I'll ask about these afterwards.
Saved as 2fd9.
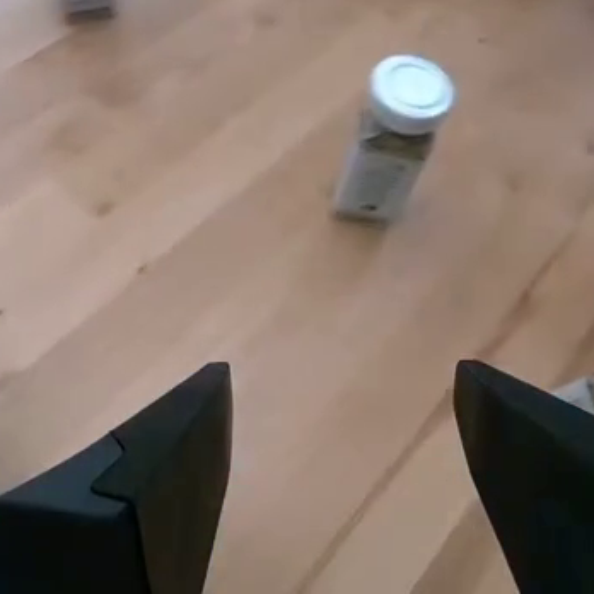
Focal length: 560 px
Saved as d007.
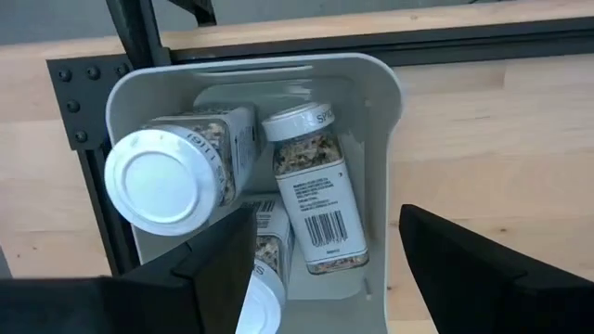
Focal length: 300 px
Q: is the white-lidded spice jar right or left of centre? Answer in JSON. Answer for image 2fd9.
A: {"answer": "right"}
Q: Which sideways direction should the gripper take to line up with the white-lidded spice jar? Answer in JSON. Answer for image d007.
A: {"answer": "left"}
